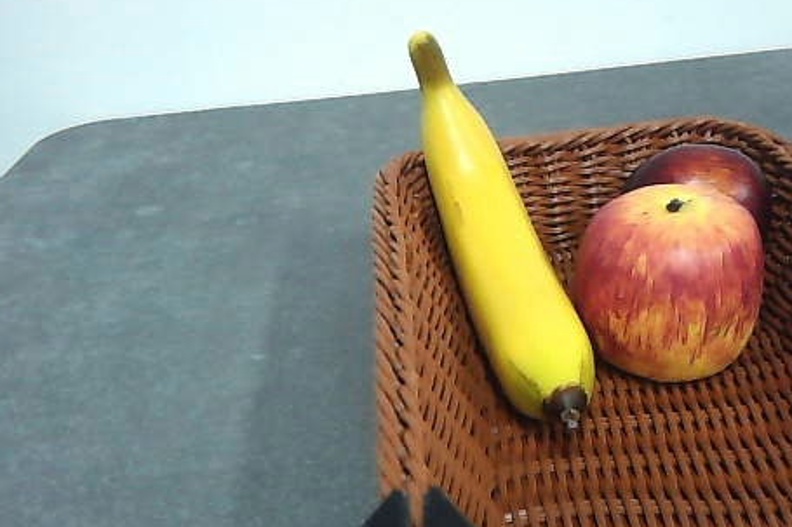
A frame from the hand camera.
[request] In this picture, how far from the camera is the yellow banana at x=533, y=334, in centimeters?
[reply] 28.0 centimeters.
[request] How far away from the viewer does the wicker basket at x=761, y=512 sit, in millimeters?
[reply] 257 millimeters.
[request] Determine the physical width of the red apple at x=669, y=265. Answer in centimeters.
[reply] 6.7 centimeters.
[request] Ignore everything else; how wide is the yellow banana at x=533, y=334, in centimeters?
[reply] 3.8 centimeters.
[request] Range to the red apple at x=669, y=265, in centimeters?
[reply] 28.0 centimeters.
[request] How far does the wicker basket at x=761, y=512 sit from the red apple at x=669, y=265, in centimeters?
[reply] 8.8 centimeters.
